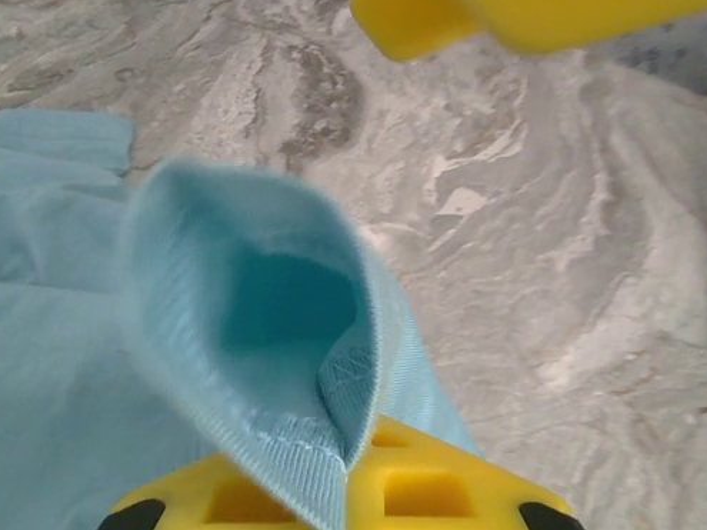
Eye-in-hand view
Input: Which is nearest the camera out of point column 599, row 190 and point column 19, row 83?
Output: Point column 19, row 83
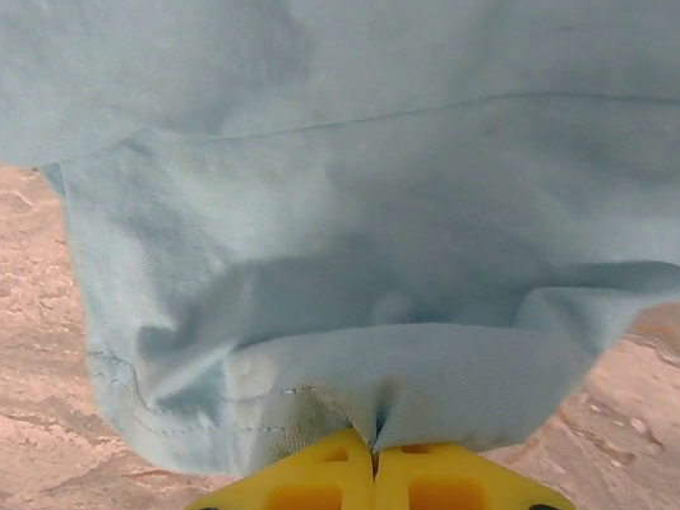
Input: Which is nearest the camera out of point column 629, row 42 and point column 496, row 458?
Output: Point column 629, row 42
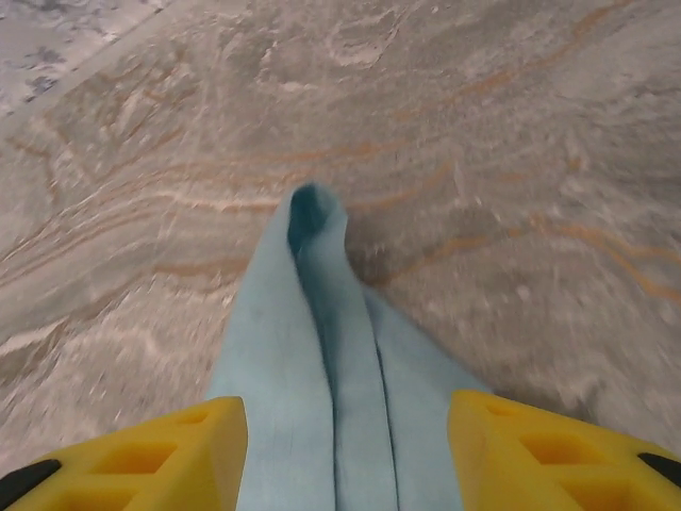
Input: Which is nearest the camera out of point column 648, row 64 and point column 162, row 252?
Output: Point column 648, row 64
